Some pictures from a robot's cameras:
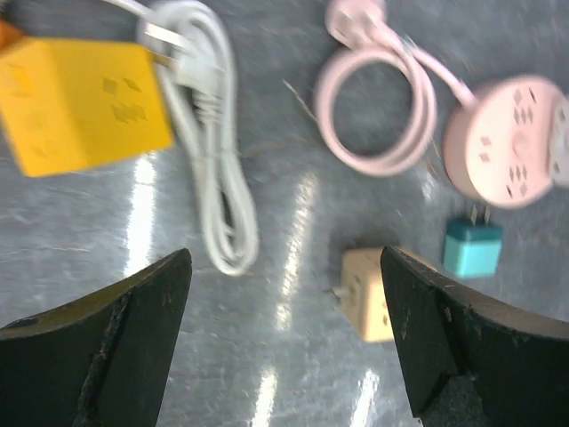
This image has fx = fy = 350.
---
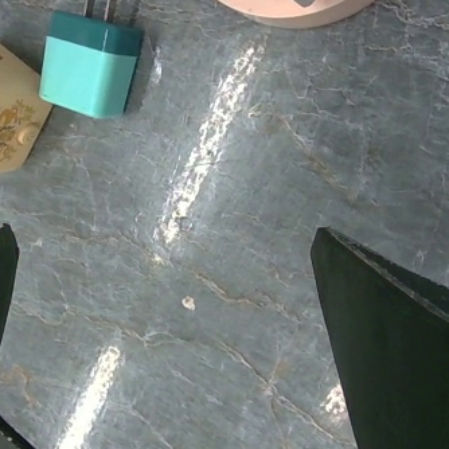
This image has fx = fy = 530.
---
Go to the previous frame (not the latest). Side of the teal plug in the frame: right.
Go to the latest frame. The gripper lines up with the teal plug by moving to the left.
